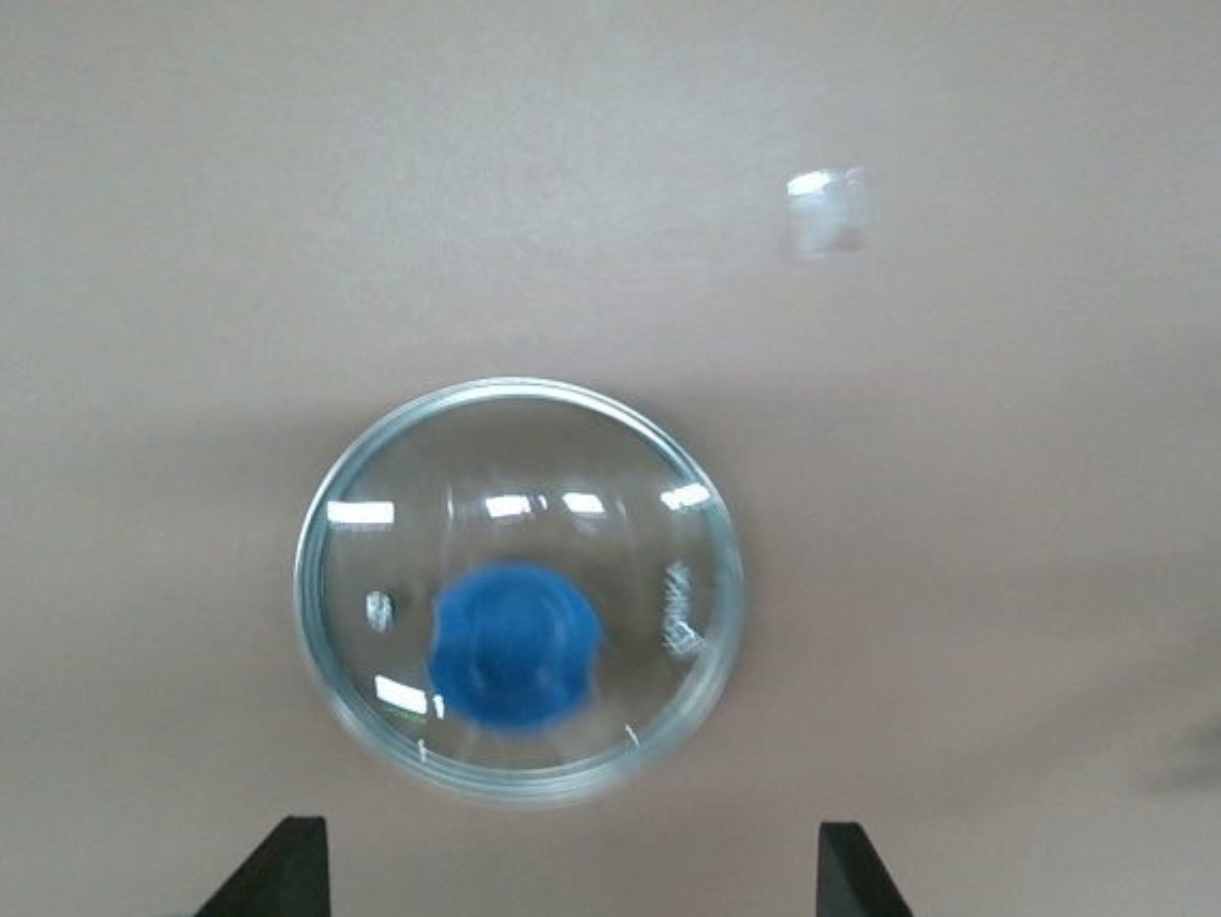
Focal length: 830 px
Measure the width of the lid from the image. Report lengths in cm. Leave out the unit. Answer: 17.4
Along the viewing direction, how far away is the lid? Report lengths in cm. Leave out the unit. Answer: 28.2
